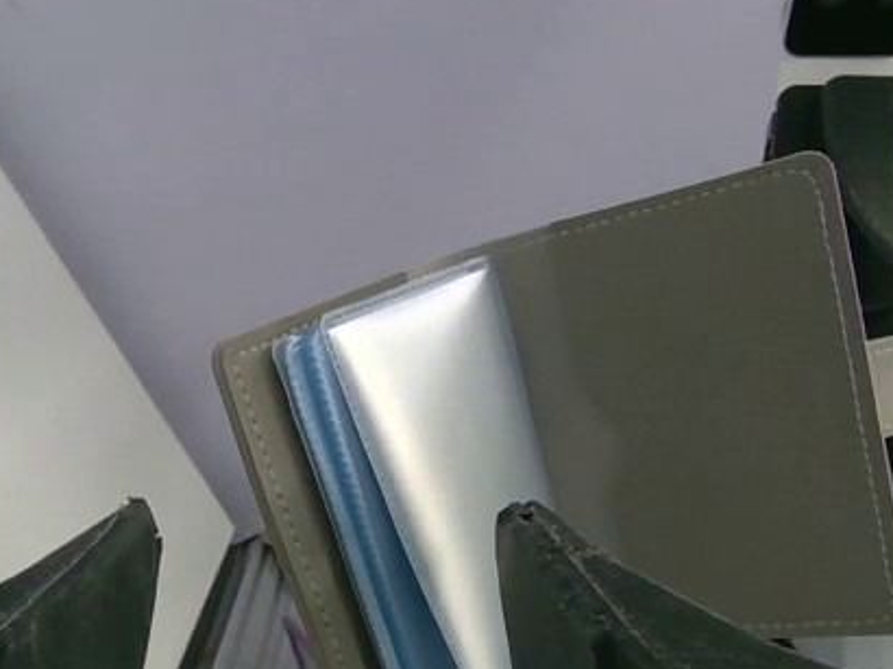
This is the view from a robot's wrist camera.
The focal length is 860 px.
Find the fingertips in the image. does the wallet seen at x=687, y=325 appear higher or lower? Higher.
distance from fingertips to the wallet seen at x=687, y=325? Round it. Roughly 8 centimetres.
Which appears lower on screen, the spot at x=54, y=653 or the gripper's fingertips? The spot at x=54, y=653.
